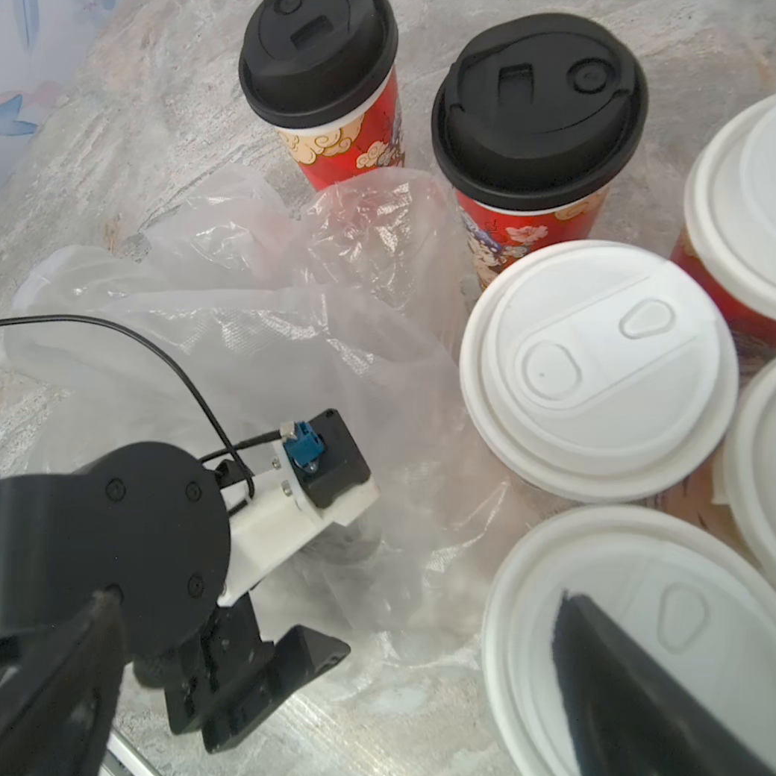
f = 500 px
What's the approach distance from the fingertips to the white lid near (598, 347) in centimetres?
9

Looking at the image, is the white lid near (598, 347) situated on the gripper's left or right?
right

